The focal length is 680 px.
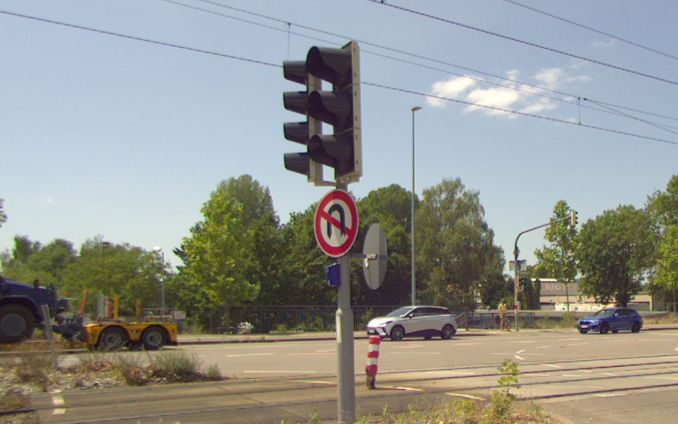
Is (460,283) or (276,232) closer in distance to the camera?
(276,232)

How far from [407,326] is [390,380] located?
63.1ft

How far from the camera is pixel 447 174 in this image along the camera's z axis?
73921mm

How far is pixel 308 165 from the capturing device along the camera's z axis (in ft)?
20.7

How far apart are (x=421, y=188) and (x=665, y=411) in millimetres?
67698

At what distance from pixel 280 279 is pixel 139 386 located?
5003 cm

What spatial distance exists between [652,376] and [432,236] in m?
61.6

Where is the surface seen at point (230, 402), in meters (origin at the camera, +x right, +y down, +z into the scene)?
(-1.39, 2.37, 9.01)

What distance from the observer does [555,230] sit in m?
44.9

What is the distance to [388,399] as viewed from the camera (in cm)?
871

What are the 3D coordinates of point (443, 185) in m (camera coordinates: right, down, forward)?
(11.25, -2.80, 72.92)

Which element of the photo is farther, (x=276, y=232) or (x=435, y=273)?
(x=435, y=273)

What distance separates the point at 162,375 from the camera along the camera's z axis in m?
12.3

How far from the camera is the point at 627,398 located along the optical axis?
830 centimetres

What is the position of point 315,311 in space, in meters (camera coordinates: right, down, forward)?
(-2.00, 8.44, 60.91)

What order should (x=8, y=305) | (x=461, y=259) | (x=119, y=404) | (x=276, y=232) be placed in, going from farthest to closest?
(x=461, y=259), (x=276, y=232), (x=8, y=305), (x=119, y=404)

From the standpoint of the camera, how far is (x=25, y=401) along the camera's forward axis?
31.2ft

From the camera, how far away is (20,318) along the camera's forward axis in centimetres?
2237

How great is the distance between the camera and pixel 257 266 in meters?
60.2

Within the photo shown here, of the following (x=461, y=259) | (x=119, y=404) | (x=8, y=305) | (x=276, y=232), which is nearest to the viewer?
(x=119, y=404)

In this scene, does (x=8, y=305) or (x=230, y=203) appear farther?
(x=230, y=203)

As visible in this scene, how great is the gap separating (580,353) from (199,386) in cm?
927

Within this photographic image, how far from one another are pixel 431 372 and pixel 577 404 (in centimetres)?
410
